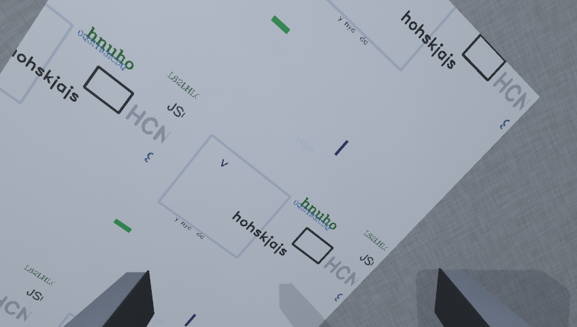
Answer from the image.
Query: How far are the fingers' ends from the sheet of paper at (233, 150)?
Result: The gap between the jaw tips and the sheet of paper is about 8.4 centimetres.
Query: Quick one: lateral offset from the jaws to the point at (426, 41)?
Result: Measured sideways from the fingers, the position of the point at (426, 41) is 6.6 centimetres to the right.
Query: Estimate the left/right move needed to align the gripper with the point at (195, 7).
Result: Measured sideways from the fingers, the position of the point at (195, 7) is 4.5 centimetres to the left.
